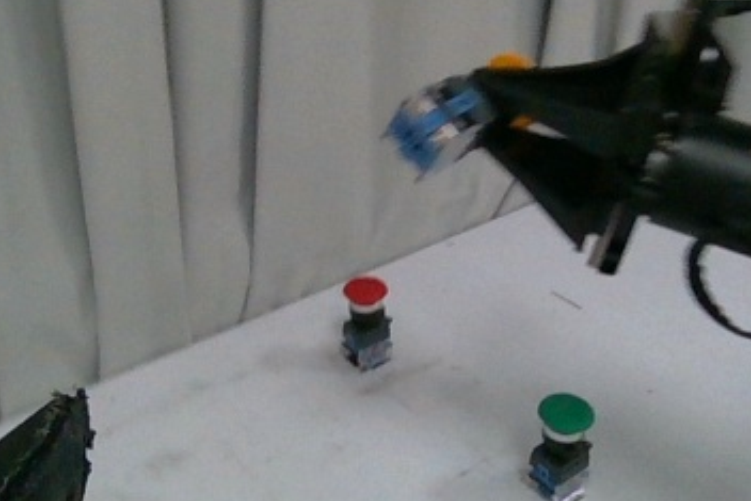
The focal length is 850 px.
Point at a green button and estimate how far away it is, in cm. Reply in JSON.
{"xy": [566, 414], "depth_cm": 57.9}
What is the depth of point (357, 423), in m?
0.683
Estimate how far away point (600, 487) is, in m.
0.611
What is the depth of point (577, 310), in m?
0.811
